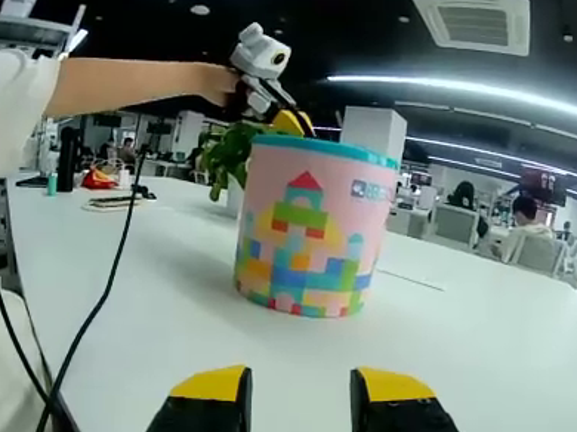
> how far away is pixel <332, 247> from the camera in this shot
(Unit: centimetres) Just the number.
34.7
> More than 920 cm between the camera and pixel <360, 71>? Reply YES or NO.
NO
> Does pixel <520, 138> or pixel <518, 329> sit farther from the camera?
pixel <520, 138>
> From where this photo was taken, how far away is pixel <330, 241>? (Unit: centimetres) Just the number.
34.6
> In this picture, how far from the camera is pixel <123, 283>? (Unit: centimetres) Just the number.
34.5
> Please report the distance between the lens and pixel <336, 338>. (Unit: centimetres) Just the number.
31.4
